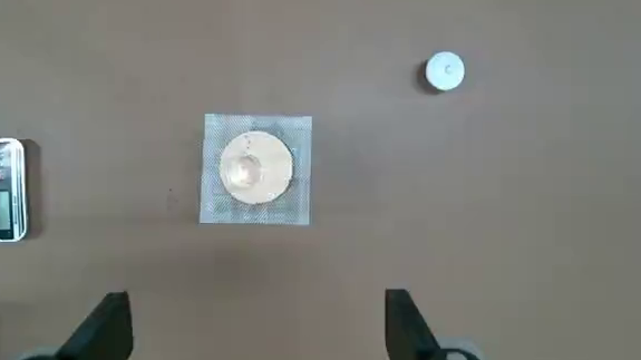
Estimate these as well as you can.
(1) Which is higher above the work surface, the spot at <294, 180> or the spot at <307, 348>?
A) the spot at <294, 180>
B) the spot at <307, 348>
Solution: A) the spot at <294, 180>
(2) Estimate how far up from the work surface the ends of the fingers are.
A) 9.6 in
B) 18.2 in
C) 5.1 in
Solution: B) 18.2 in
